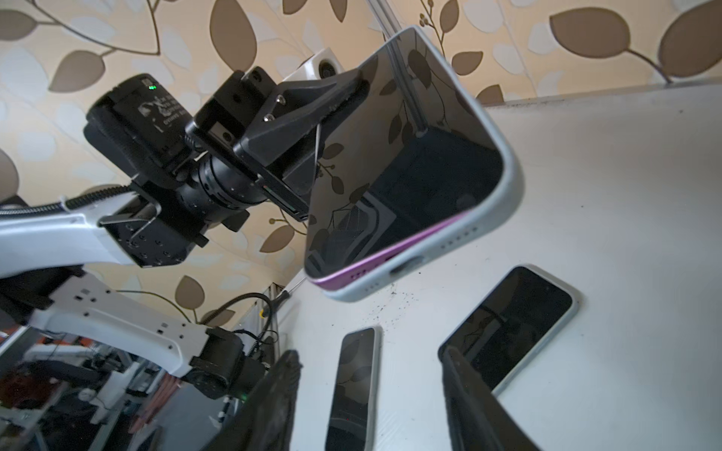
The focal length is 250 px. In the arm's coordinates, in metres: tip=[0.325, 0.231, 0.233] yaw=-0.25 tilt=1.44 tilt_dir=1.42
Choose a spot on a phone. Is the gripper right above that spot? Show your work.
Phone: pixel (515, 321)
Spot straight below the gripper: below the image
Offset right in the image ≈ 0.043 m
Offset up in the image ≈ 0.112 m
Image right, in the arm's axes = (cos(yaw), sin(yaw)) = (cos(-0.25), sin(-0.25)) = (0.969, -0.247)
Image up, in the arm's axes = (-sin(yaw), cos(yaw)) = (0.247, 0.969)
Move = offset right * image right + offset up * image up = 0.043 * (0.969, -0.247) + 0.112 * (0.247, 0.969) = (0.069, 0.098) m
Target = tip + move = (0.325, 0.231) + (0.069, 0.098) = (0.394, 0.329) m
Distance to move = sqrt(0.069^2 + 0.098^2) = 0.120 m
Lined up (within 0.02 m)? 0.120 >= 0.02, so no
